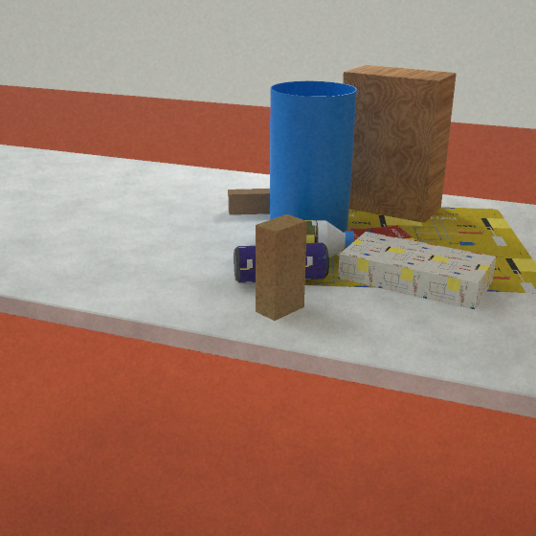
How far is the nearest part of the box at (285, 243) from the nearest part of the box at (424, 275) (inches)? around 4.1 in
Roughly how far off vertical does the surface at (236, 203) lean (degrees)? around 0 degrees
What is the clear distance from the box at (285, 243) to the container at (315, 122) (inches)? around 8.4 in
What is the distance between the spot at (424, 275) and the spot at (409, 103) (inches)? around 14.4 in
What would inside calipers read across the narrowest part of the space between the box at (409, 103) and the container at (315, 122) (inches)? around 2.2 in
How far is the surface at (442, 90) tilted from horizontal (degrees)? around 89 degrees
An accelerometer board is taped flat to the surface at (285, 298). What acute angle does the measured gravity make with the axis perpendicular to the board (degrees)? around 90 degrees
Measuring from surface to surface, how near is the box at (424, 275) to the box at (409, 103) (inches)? around 7.5 in
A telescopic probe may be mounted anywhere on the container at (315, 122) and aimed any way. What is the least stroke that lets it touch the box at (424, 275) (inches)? around 3.1 in
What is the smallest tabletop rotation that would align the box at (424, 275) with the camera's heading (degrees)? around 62 degrees
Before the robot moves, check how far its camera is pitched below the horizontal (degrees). around 24 degrees
